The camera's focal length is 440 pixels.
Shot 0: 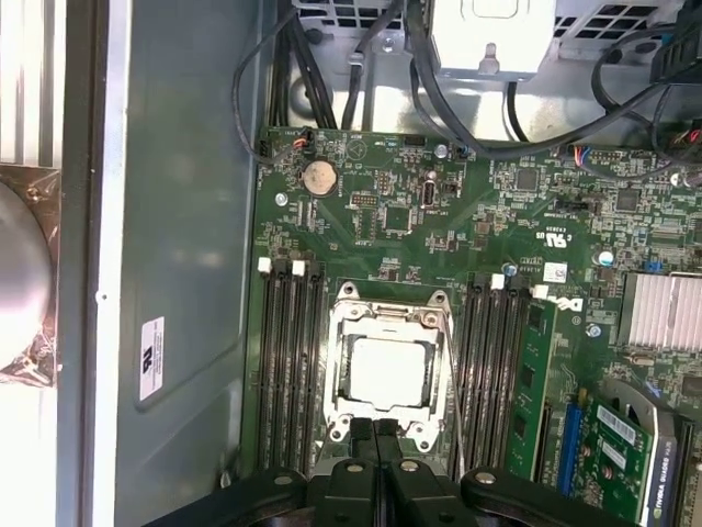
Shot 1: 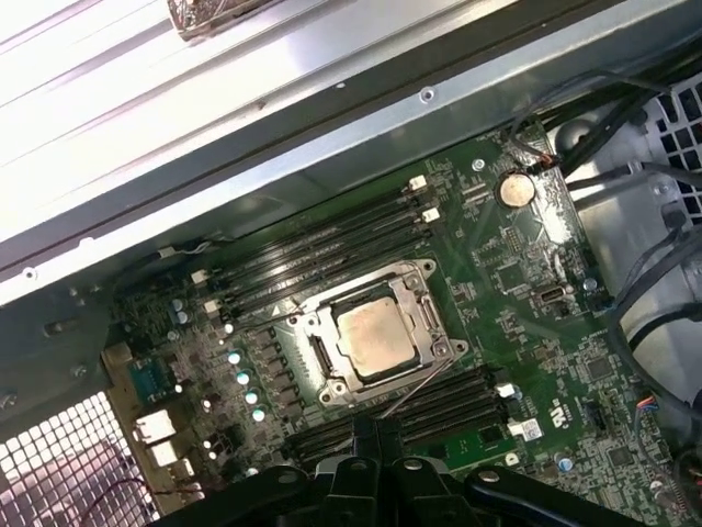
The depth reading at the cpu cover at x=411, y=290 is 0.271 m.
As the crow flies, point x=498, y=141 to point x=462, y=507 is 0.227 m.
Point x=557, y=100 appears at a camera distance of 0.263 m.
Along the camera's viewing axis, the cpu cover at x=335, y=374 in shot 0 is 0.271 m out.
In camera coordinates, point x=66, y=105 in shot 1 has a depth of 0.317 m.
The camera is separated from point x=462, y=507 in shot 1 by 0.091 m.
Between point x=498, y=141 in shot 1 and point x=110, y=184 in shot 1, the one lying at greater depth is point x=110, y=184 in shot 1.
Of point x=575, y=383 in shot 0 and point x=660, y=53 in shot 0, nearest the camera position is point x=660, y=53 in shot 0.
